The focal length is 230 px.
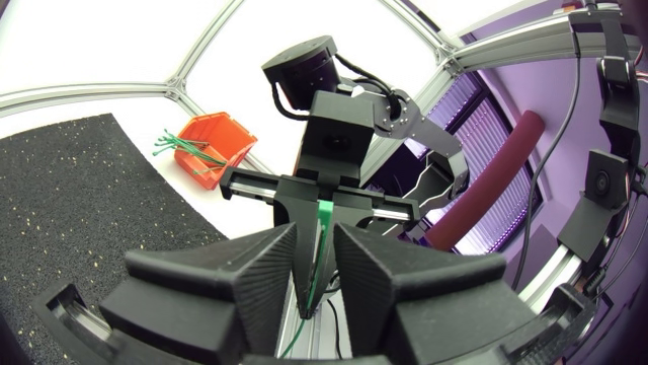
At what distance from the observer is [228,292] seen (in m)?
0.040

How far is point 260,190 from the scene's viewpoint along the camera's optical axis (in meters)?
0.177

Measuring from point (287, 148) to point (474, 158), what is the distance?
2.565 metres

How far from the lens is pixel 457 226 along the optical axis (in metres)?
1.884

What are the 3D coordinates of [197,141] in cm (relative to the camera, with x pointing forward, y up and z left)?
(57.8, 6.6, 32.3)

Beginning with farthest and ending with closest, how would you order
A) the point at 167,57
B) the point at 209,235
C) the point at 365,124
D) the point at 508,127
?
the point at 508,127
the point at 167,57
the point at 209,235
the point at 365,124

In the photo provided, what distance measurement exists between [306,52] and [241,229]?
0.443 m

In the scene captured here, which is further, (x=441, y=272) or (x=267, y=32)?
(x=267, y=32)

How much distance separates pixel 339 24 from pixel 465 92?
7.785ft

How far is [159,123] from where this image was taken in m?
0.563

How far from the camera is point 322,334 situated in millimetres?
371

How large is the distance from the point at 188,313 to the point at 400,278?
4.4 cm

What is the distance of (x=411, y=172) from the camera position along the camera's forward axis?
6.188 feet

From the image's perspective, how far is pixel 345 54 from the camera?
2.271ft

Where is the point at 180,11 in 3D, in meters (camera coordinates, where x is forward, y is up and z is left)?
(0.495, 0.467, 0.407)

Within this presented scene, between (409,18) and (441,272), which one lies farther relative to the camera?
(409,18)

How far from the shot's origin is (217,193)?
546mm
